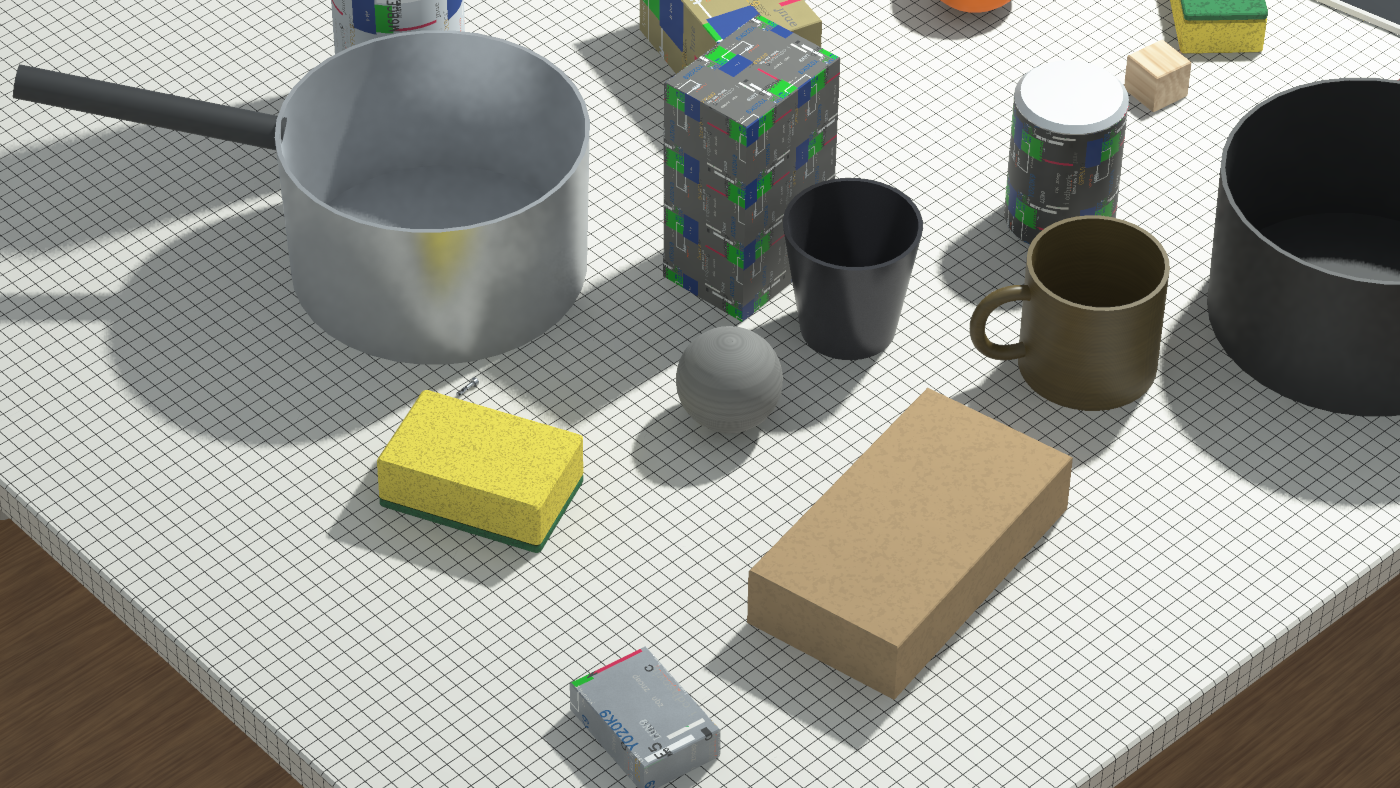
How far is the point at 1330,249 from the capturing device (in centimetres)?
255.9

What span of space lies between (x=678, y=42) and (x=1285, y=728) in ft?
3.212

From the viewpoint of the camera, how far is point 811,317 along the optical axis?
8.088 ft

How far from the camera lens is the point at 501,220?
240.4 cm

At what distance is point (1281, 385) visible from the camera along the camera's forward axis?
2458 millimetres

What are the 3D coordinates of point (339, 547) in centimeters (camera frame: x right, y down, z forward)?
(-21.9, 9.3, 236.0)

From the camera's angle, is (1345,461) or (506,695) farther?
(1345,461)

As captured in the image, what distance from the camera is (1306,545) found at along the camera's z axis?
2369 mm

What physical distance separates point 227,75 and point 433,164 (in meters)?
0.178

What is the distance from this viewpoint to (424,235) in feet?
7.864

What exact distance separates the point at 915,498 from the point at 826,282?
0.172 metres

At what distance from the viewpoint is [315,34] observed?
2.718m

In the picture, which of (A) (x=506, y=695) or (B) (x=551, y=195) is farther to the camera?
(B) (x=551, y=195)

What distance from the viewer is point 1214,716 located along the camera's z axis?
3.321 meters

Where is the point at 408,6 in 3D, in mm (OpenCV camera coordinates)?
(-190, -253, 2539)

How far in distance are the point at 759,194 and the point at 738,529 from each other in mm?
221

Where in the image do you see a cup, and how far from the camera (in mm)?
(851, 263), 2510 mm

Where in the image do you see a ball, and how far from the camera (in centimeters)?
(729, 379), 238.8 centimeters
